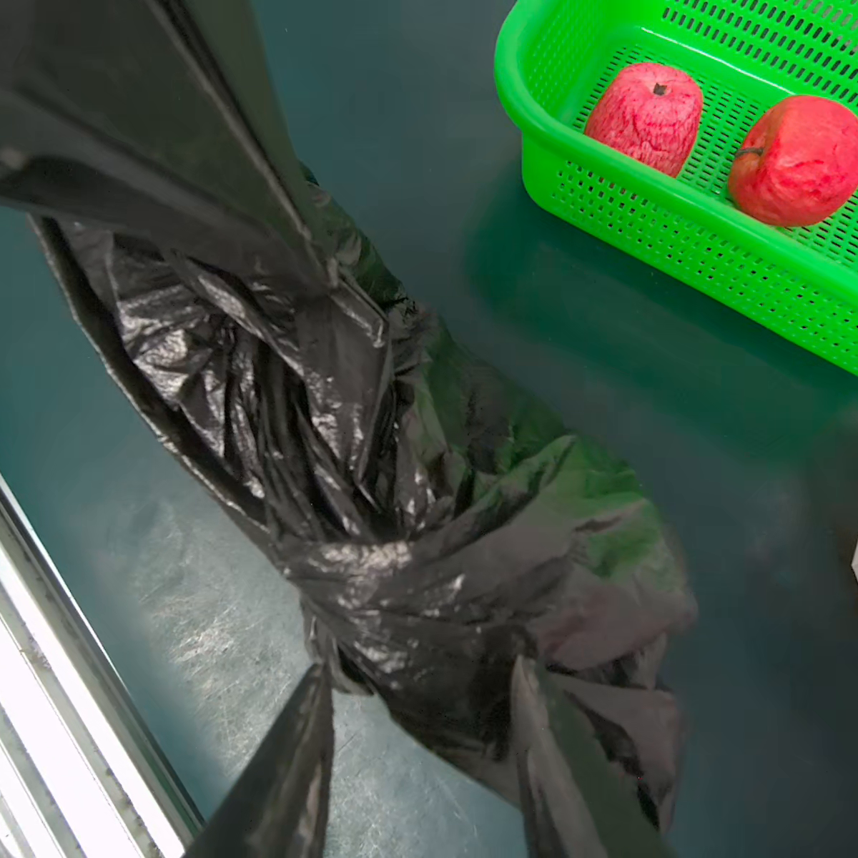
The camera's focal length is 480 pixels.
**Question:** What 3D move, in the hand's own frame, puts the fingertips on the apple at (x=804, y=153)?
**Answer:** right 25.3 cm, then up 9.4 cm, then forward 29.1 cm

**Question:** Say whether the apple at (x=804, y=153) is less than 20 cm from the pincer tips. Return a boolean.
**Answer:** false

